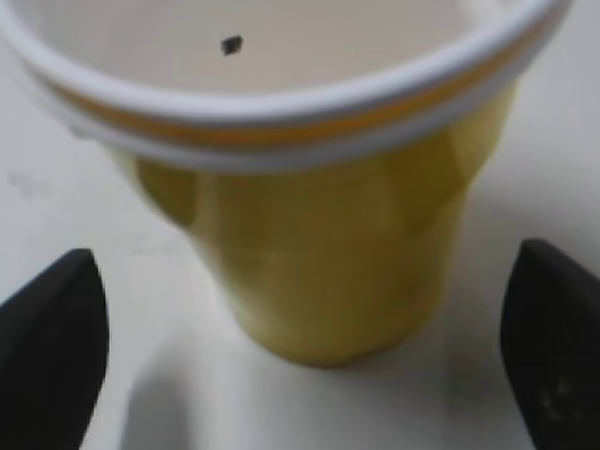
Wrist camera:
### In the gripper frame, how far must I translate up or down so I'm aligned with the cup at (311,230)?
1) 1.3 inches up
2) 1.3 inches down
1

